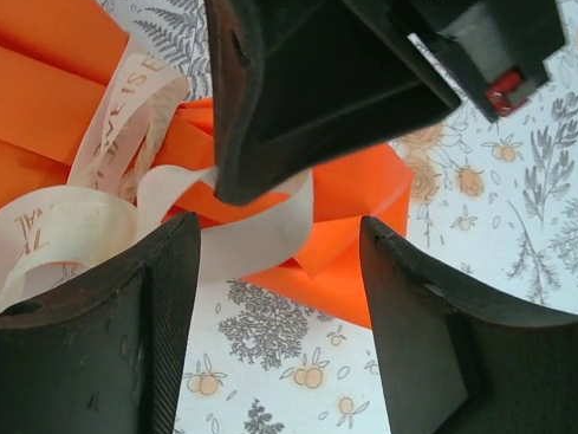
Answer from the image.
I need to line up with the cream ribbon @ [80, 222]. How far sideways? Answer: 7.3 centimetres to the left.
Along the approach axis only, how far from the fingertips to the cream ribbon @ [80, 222]? Answer: 1.1 centimetres.
